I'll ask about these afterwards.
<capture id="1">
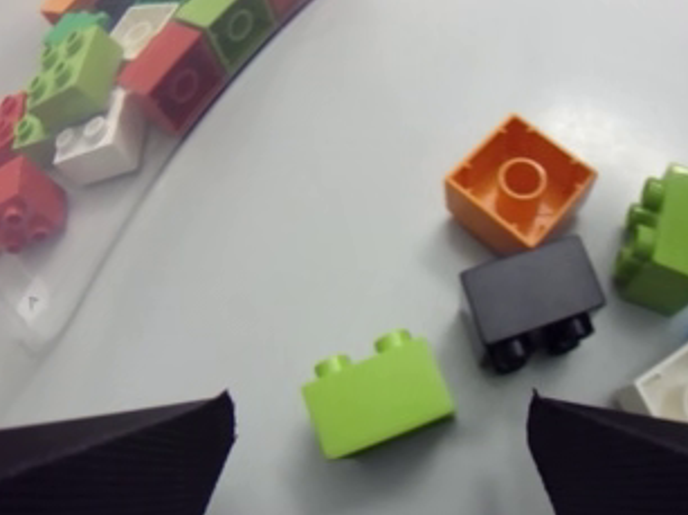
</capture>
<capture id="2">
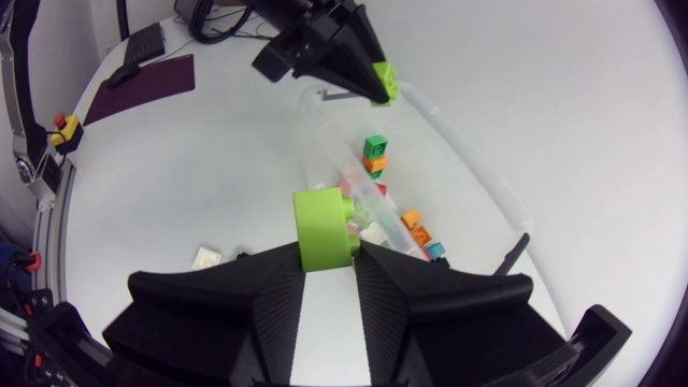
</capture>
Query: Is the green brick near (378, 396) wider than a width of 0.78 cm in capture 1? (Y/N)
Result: Y
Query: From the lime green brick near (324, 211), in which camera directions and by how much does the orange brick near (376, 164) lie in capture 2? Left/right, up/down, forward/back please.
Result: right by 7.4 cm, up by 3.8 cm, forward by 30.5 cm
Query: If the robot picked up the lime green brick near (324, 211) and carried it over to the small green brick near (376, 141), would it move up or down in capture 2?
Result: up
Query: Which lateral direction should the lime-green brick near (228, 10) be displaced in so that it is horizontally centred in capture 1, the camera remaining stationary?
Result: right
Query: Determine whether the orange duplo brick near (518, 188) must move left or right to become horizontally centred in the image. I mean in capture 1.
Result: left
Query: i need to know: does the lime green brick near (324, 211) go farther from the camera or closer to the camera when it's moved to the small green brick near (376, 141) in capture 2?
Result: farther
